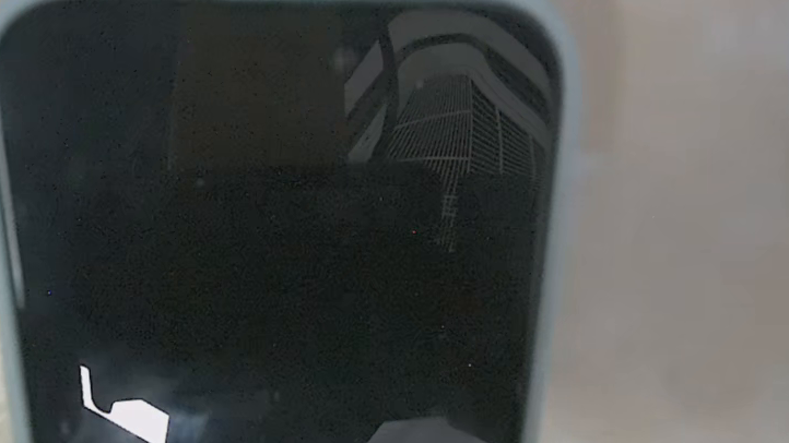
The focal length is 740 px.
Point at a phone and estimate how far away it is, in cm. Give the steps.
Location: (273, 307)
Endpoints: (8, 390), (541, 390)
Span in pixels = 541 − 8 = 533 px
True span ≈ 8.0 cm
Depth = focal length × true span ÷ span in pixels = 740 × 8.0 ÷ 533 = 11.1 cm
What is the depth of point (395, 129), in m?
0.10
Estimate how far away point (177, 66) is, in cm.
9.2
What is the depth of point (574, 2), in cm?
9.9
